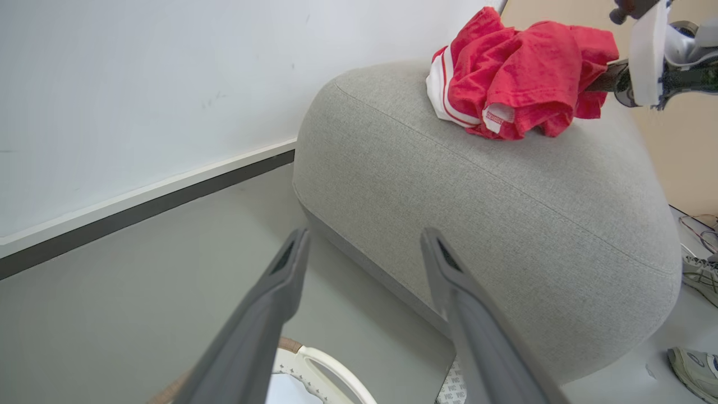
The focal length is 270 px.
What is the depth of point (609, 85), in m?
0.291
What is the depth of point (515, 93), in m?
0.291
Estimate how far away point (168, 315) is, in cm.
41.7
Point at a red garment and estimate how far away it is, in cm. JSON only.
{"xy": [509, 79], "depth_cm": 29.5}
